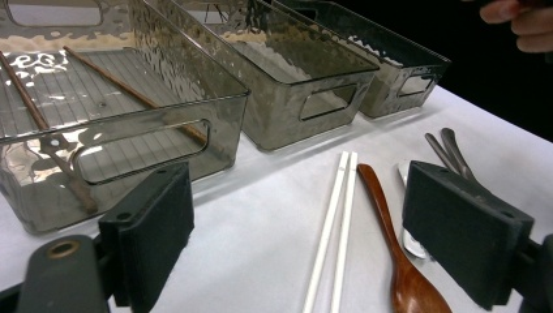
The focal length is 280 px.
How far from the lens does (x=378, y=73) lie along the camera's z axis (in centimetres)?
34.7

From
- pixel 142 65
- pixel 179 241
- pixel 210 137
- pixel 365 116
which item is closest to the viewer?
pixel 179 241

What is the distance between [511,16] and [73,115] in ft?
1.268

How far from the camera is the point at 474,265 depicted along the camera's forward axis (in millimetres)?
70

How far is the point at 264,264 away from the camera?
0.626 feet

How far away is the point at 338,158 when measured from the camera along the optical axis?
301mm

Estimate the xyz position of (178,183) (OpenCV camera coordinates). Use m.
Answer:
(-0.029, 0.008, 0.084)

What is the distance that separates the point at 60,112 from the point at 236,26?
30.7cm

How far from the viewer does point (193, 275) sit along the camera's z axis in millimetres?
175

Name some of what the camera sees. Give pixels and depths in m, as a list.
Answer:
- white chopsticks [343,228]: 0.227 m
- forks [448,148]: 0.364 m
- wooden spoon [391,240]: 0.223 m

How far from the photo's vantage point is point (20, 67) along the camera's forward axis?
0.293 m

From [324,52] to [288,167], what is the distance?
0.622 feet

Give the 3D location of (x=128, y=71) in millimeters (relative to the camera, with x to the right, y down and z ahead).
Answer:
(-175, -102, 334)

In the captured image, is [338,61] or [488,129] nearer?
[338,61]

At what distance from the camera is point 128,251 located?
6.2 cm

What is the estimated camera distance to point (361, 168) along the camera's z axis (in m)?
0.284

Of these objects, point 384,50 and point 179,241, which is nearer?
point 179,241

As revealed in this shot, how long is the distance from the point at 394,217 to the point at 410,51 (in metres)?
0.322
